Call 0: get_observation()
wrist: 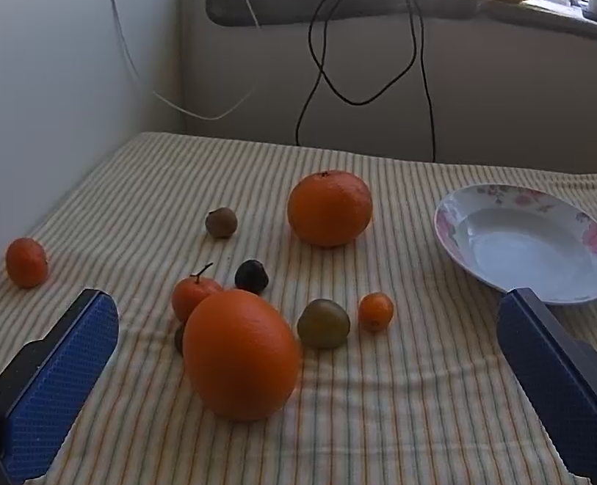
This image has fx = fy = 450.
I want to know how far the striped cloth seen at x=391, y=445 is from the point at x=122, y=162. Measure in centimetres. 40.7 centimetres
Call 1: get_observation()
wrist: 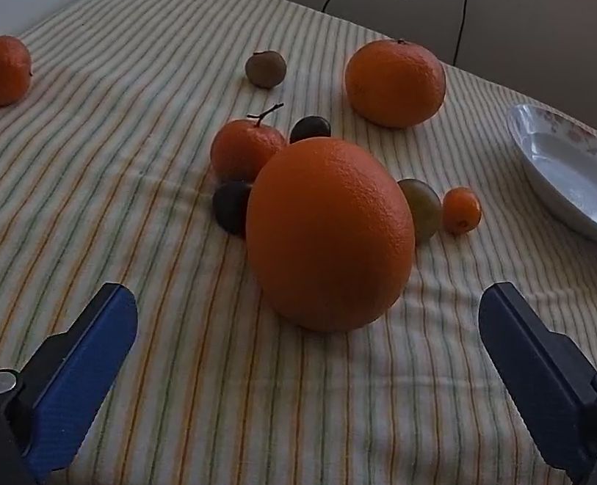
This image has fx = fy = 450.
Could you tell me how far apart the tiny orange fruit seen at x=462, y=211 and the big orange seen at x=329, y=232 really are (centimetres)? 11.7 centimetres
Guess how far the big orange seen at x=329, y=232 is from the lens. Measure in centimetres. 14.9 centimetres
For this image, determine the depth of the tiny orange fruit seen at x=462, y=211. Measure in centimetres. 23.4 centimetres
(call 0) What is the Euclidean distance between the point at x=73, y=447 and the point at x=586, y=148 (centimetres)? 82.6 centimetres
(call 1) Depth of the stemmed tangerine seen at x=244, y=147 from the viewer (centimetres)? 20.1 centimetres
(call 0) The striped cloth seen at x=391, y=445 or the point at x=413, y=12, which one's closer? the striped cloth seen at x=391, y=445
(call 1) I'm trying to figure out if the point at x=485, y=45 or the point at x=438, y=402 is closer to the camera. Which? the point at x=438, y=402
